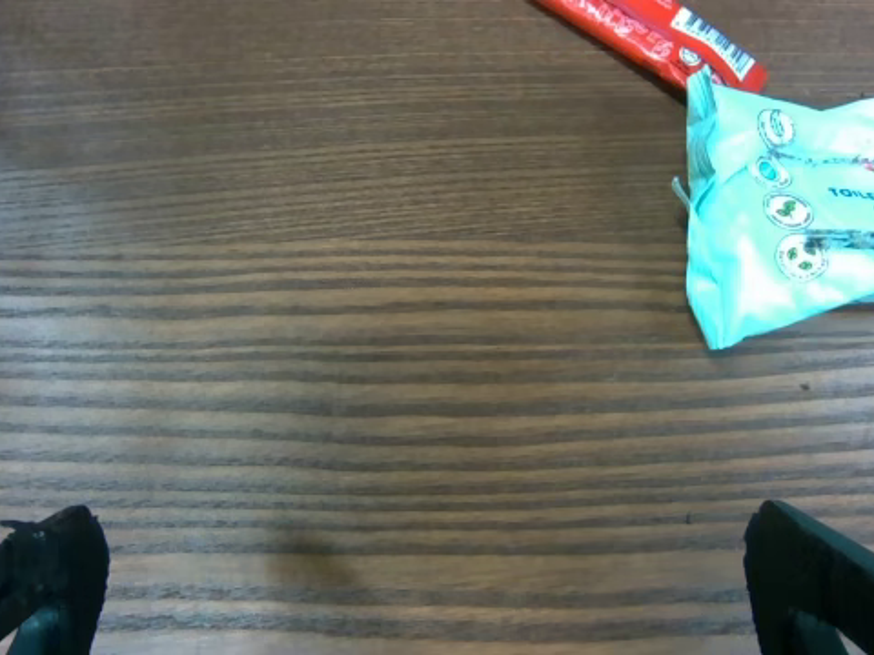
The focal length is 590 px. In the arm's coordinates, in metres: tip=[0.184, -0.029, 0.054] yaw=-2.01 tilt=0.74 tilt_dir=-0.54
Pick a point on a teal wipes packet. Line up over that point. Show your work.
Teal wipes packet: pixel (853, 201)
Spot straight below the gripper: (413, 521)
Offset right in the picture ≈ 0.126 m
Offset up in the picture ≈ 0.091 m
Picture right, in the arm's axes = (cos(yaw), sin(yaw)) = (cos(-2.01), sin(-2.01)) = (-0.425, -0.905)
Picture up, in the arm's axes = (-sin(yaw), cos(yaw)) = (0.905, -0.425)
Move = offset right × picture right + offset up × picture up = 0.126 × (-0.425, -0.905) + 0.091 × (0.905, -0.425) = (0.029, -0.153) m
Target = tip + move = (0.184, -0.029) + (0.029, -0.153) = (0.213, -0.182) m
Distance to move = √(0.029² + (-0.153)²) = 0.156 m
Already lined up (within 0.02 m)? 0.156 ≥ 0.02, so no
